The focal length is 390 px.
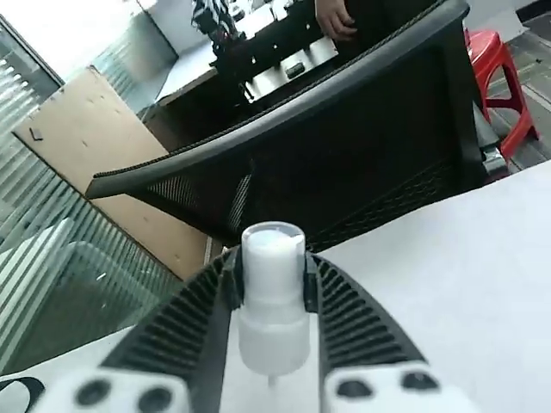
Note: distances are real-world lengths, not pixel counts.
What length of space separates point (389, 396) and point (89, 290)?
1153 millimetres

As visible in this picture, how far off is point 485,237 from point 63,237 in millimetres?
1000

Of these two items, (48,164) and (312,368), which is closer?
(312,368)

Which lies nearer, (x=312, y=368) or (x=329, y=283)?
(x=329, y=283)

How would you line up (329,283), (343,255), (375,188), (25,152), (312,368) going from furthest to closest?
1. (25,152)
2. (375,188)
3. (343,255)
4. (312,368)
5. (329,283)

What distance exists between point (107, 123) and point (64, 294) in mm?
605

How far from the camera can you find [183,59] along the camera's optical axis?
6.592 ft

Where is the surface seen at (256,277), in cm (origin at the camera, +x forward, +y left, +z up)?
(13.2, 0.9, -2.4)

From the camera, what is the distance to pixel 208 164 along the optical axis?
540mm

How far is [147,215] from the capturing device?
1.326 metres

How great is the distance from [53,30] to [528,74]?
1.871m

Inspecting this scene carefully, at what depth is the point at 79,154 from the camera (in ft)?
3.761

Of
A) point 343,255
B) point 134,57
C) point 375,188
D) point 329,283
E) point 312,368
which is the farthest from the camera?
point 134,57

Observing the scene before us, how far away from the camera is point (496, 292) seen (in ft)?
1.155

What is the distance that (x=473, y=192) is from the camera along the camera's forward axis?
17.77 inches

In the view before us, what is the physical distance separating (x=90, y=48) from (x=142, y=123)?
0.308 metres

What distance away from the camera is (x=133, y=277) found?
1.189m

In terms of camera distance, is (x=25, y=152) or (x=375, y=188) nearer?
(x=375, y=188)

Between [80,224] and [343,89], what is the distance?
0.889 m

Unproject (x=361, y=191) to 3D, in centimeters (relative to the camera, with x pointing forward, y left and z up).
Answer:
(65.8, -13.2, 2.6)

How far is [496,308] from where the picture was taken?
0.342 m

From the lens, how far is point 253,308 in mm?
137

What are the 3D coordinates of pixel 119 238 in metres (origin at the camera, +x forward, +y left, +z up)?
(1.173, 0.495, -0.096)
